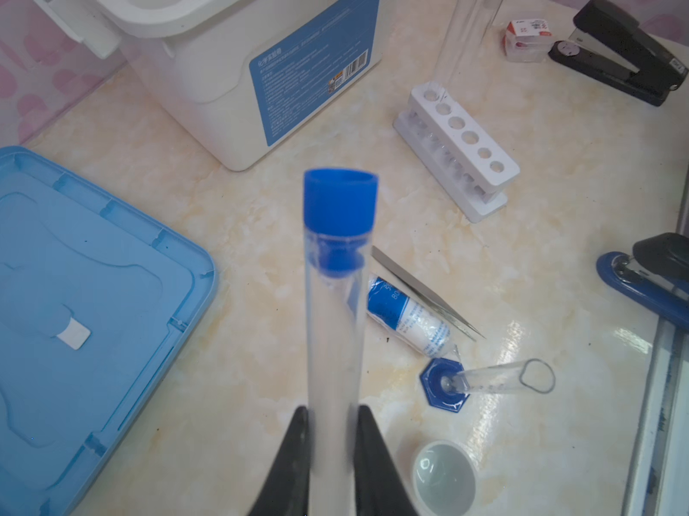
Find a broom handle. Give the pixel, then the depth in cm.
not in this picture
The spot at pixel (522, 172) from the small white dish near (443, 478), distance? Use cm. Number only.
31.1
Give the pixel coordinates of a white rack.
(460, 142)
